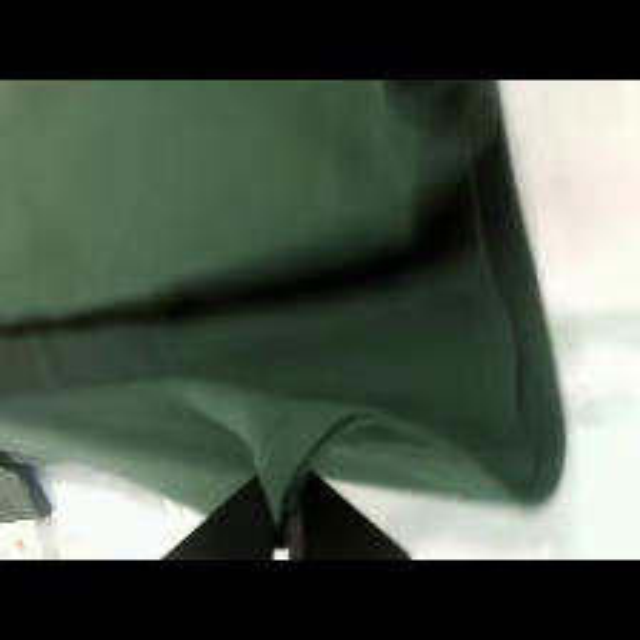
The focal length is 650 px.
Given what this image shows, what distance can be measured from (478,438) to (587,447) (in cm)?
3.6

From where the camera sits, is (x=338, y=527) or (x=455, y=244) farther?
(x=455, y=244)

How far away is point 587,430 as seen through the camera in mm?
195

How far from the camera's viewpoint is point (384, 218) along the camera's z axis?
22.0 centimetres

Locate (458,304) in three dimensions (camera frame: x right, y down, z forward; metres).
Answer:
(0.059, -0.017, 0.214)

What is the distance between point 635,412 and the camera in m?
0.183

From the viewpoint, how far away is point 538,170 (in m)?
0.180

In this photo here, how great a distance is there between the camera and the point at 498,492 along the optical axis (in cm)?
22.5

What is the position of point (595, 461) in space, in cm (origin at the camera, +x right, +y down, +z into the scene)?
(9.5, 3.2, 19.6)

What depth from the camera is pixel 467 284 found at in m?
0.210

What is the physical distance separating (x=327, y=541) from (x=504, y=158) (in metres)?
0.119

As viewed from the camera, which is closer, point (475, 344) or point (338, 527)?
point (338, 527)

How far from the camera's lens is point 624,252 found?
0.560 ft

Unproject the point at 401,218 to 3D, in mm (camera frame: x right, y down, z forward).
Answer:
(41, -45, 216)

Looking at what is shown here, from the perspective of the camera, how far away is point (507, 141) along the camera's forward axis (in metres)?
0.184

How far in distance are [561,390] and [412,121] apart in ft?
0.306

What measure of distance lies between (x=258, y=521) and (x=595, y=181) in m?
0.122

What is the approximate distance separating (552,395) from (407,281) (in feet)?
0.196

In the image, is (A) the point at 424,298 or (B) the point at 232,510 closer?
(B) the point at 232,510

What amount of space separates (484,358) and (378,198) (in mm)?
63

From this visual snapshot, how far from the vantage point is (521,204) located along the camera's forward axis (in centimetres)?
18.7
